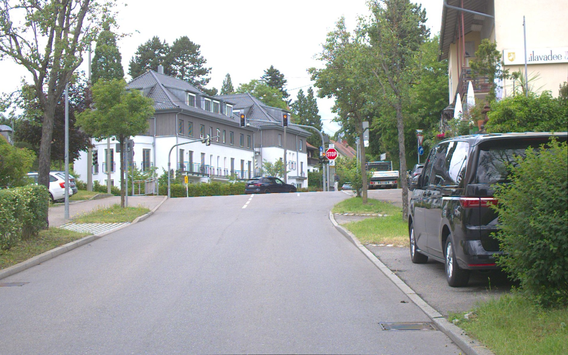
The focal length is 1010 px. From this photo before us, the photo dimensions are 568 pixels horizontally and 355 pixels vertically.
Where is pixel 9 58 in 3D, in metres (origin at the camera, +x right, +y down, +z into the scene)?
(-5.80, -2.44, 21.58)

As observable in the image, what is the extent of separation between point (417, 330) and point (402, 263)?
6180mm

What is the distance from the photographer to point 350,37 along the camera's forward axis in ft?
111

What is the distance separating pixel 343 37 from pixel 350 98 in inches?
89.2

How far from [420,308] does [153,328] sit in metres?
3.08

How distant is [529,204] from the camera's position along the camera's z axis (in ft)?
30.4

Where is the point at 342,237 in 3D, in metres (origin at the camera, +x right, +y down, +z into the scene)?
(1.32, 1.38, 22.27)

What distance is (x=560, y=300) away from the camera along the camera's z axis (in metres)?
9.24

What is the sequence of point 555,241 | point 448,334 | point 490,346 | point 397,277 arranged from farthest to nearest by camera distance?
point 397,277
point 448,334
point 555,241
point 490,346

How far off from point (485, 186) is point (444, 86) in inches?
2276

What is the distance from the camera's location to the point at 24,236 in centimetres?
1916

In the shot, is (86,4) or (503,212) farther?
(86,4)

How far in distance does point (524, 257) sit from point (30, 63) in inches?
591

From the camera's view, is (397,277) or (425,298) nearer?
(425,298)

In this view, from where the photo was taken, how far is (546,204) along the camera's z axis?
8.94 m

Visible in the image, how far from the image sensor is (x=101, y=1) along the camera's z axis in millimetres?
22993

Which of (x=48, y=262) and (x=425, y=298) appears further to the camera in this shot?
(x=48, y=262)

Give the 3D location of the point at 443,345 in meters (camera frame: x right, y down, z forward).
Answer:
(1.41, 1.49, 8.88)

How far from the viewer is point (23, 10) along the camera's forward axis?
2148cm

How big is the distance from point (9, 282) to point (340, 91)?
1948 centimetres

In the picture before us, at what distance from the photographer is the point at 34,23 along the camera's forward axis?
24147mm

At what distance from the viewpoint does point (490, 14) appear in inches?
1817

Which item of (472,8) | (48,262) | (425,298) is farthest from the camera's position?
(472,8)
